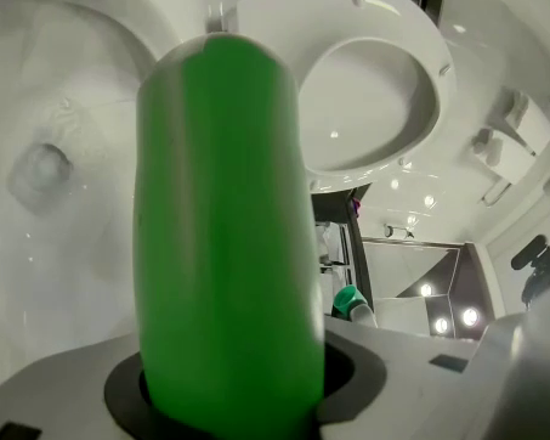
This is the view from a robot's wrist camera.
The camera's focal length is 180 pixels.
range to the spot at [145, 129] (centimetres) ... 5.7
closer one (the spot at [114, 97], the spot at [329, 127]) ... spot at [114, 97]
range to the spot at [401, 244] (centimetres) ... 104.7
